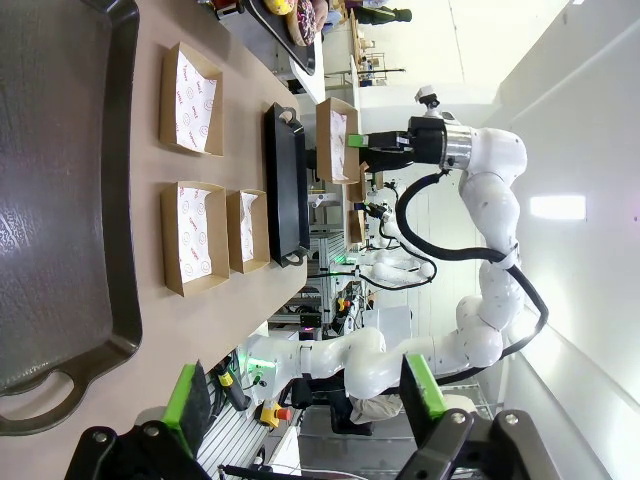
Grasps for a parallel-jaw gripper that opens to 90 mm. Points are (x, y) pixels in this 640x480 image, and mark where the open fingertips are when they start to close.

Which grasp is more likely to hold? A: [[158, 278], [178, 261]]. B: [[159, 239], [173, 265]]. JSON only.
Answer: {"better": "A", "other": "slips"}

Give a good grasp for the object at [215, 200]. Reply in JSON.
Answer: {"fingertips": [[197, 200], [199, 177]]}

